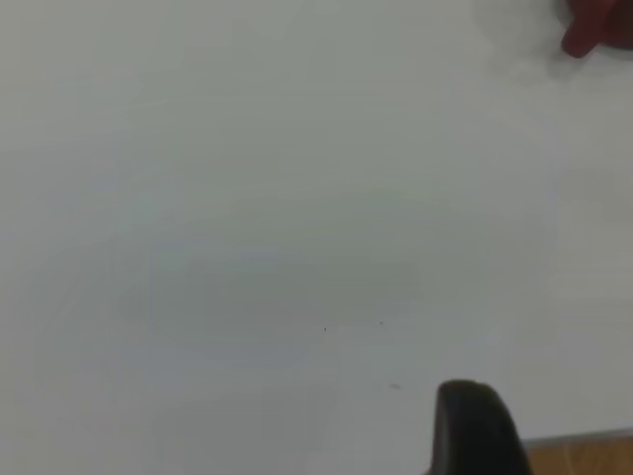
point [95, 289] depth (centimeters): 50.3
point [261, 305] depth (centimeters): 50.1
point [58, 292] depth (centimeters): 50.2
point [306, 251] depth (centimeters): 51.6
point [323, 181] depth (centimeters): 53.6
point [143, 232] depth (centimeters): 51.9
